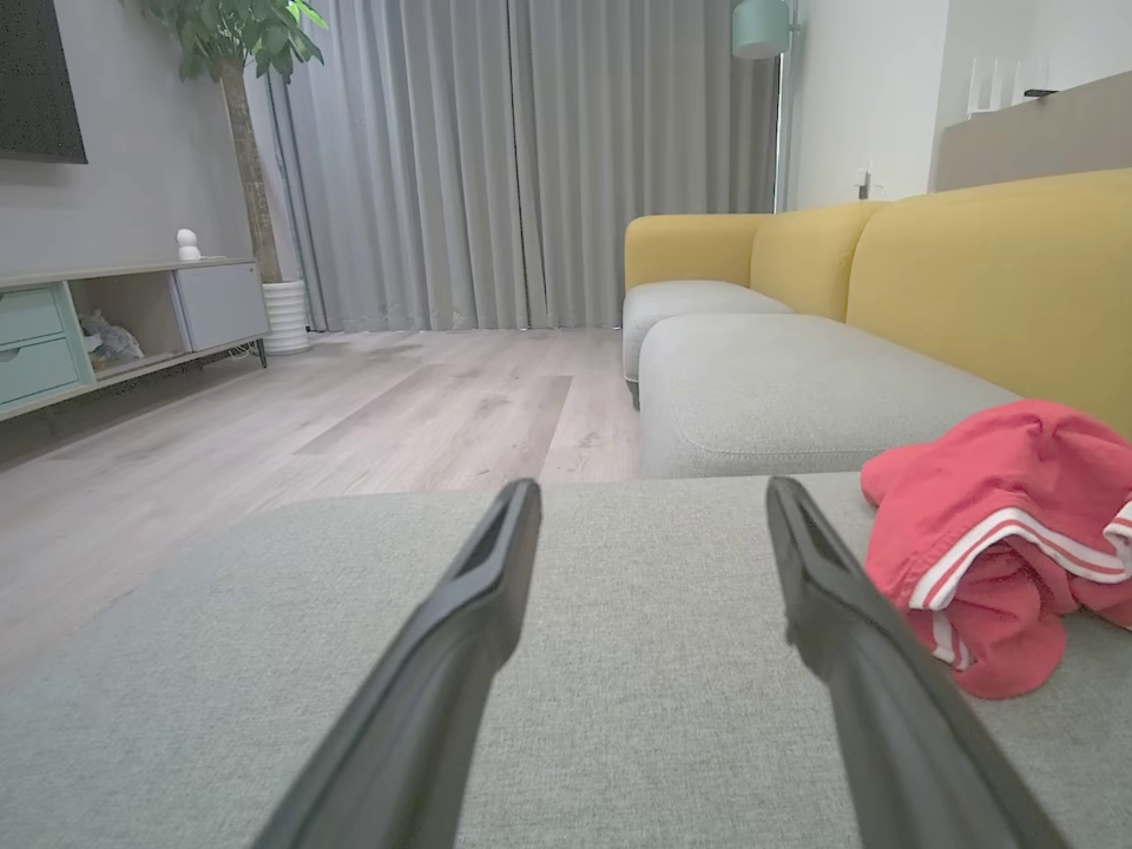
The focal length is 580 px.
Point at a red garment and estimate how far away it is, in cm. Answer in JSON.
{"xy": [1040, 522], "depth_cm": 25.9}
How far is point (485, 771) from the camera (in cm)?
22.0
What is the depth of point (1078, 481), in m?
0.270
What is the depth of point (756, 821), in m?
0.202
